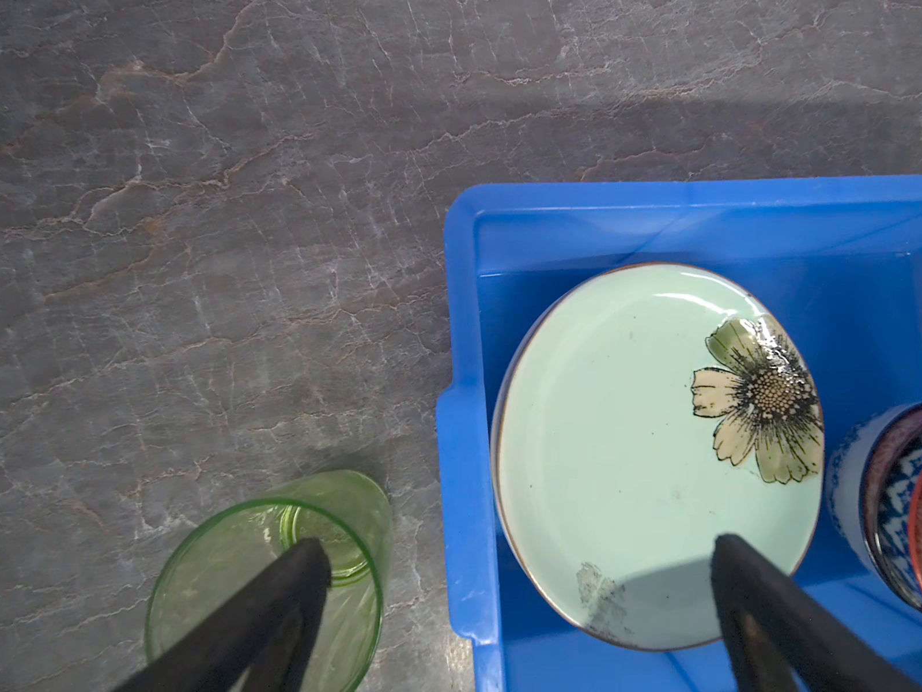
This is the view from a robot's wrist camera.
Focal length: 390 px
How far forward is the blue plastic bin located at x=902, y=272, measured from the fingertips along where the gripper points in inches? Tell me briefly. Approximately 8.7 inches.
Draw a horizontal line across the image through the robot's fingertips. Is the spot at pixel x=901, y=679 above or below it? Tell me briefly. The spot at pixel x=901, y=679 appears below the robot's fingertips in the image.
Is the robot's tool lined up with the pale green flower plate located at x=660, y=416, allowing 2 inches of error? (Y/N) N
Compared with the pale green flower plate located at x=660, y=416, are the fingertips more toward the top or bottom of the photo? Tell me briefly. The fingertips are closer to the bottom edge than the pale green flower plate located at x=660, y=416.
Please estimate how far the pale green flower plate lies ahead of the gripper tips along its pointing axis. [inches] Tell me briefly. The pale green flower plate: 5.0 inches.
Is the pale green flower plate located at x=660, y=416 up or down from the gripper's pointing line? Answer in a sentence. You'd move down.
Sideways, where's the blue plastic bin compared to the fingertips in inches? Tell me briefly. Estimate: 11.8 inches right.
